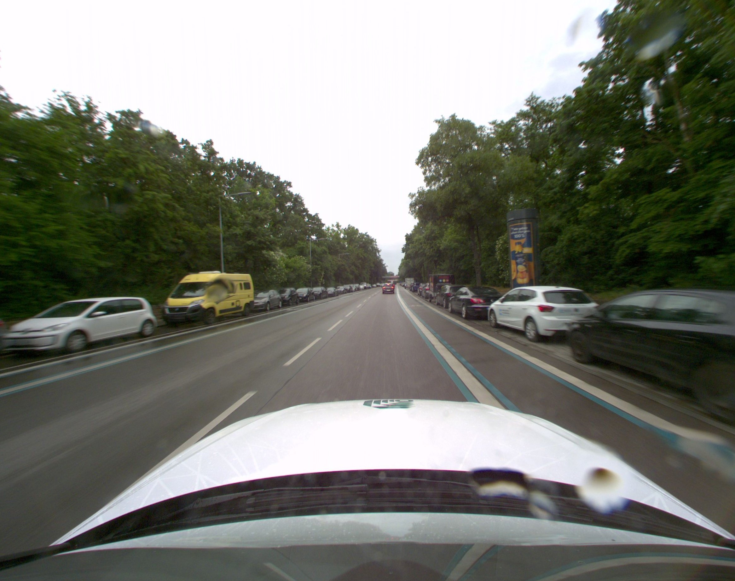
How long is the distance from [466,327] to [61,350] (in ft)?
39.1

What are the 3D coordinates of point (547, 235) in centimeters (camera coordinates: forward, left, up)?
(2347, -1441, 431)

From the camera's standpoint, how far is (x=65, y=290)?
41.2 ft

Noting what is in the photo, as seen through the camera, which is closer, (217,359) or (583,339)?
(583,339)

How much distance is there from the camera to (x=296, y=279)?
3718 centimetres

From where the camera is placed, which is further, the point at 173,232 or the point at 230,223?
the point at 230,223

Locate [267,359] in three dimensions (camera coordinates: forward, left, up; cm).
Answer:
(663, 208, -144)

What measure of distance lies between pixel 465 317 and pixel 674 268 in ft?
28.9

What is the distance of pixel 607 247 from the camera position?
49.3 feet

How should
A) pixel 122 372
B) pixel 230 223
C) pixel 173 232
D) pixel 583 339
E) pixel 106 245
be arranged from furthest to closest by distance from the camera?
pixel 230 223, pixel 173 232, pixel 106 245, pixel 122 372, pixel 583 339

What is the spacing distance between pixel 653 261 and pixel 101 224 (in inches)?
988

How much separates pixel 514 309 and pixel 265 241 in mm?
23601

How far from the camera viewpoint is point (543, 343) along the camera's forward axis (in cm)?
743

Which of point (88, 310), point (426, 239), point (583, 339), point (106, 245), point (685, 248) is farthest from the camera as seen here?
point (426, 239)

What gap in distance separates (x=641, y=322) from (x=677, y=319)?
63cm

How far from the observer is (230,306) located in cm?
1665

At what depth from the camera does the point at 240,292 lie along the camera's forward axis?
17.7 metres

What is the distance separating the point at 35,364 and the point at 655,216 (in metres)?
21.0

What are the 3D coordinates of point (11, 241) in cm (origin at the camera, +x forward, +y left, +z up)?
(1164, 1267, 176)

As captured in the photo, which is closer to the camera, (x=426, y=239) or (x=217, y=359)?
(x=217, y=359)

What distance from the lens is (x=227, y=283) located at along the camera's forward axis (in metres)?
16.5

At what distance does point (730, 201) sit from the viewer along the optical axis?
7219 millimetres

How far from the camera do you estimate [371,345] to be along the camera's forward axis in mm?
7526
